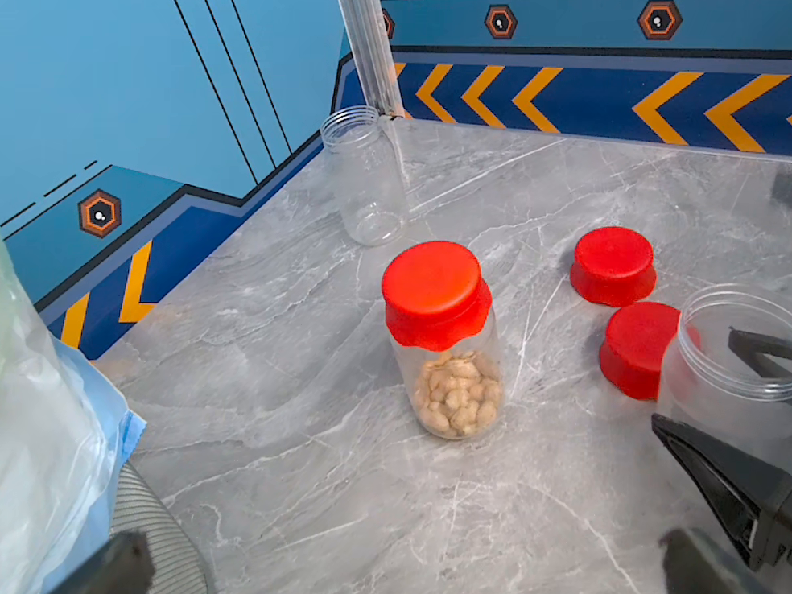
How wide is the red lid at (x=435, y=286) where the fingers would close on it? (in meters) 0.066 m
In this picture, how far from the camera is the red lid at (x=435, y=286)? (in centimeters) 33.9 cm
